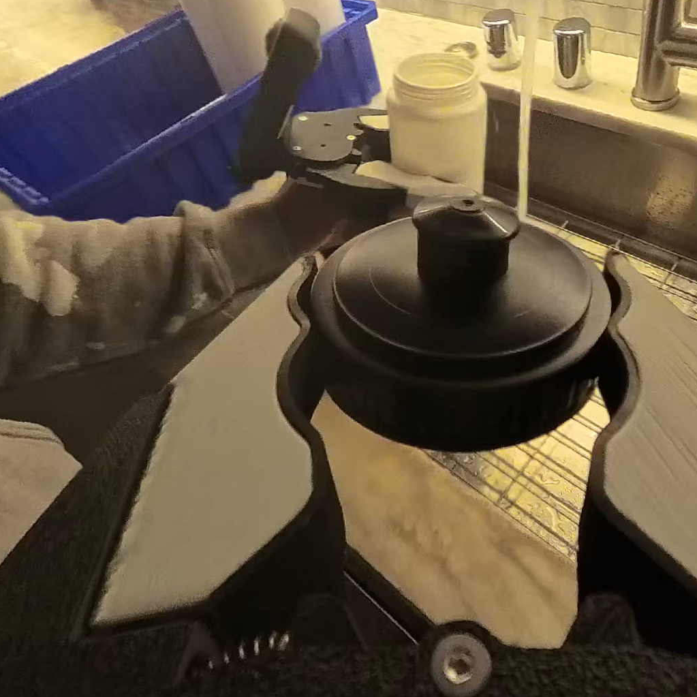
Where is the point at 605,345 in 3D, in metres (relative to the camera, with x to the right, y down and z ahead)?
(0.051, -0.001, 0.099)

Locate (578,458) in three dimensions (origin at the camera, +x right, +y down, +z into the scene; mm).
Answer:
(229, 107, 509)

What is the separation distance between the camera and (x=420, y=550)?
0.342 metres

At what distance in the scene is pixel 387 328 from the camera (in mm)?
103

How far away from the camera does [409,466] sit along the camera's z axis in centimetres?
37.7

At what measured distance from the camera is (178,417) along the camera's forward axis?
0.304 ft

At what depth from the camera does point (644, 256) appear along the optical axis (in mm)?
616

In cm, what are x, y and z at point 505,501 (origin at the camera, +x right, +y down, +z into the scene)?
(15.3, 14.2, 50.9)

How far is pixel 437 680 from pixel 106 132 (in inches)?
32.42

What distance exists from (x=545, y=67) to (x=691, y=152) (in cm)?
22.7

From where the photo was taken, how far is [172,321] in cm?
44.8

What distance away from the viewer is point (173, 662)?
6.3 cm

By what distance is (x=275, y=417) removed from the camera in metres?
0.090

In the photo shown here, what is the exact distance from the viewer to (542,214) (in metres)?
0.705
